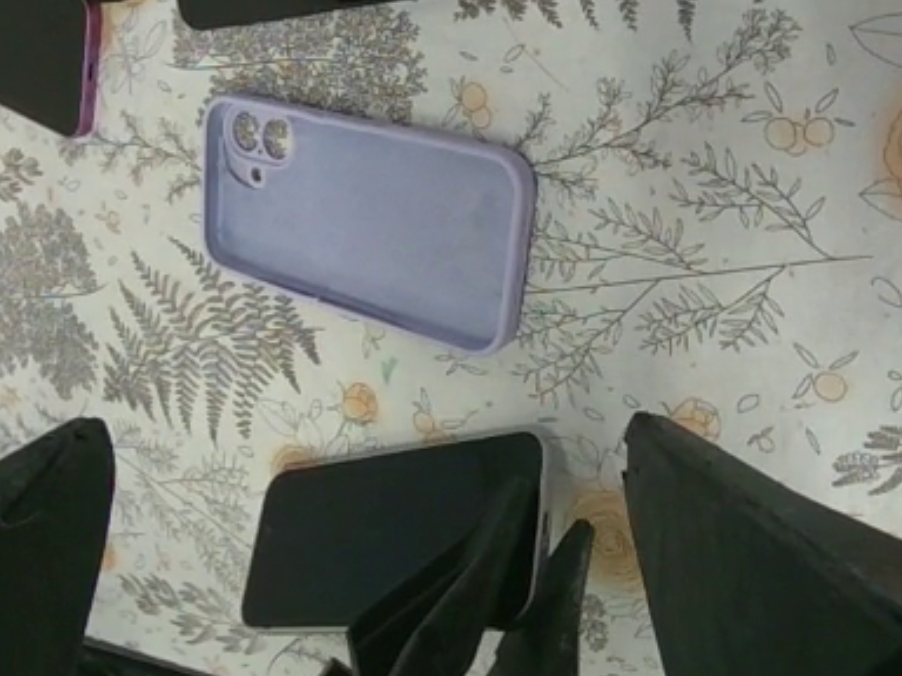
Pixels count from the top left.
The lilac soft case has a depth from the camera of 39 cm.
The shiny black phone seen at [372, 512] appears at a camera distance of 42 cm.
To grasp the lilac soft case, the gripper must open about 8 cm.
